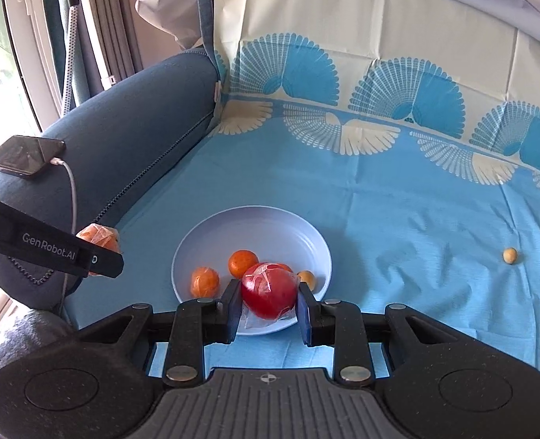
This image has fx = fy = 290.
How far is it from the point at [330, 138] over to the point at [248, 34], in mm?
About 307 mm.
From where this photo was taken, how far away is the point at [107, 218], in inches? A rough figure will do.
About 16 in.
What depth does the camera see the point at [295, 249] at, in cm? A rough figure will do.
Around 39 cm.
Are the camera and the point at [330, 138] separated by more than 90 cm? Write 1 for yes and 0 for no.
0
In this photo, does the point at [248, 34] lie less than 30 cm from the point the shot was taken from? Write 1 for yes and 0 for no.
0
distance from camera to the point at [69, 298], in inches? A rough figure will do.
About 13 in from the camera.
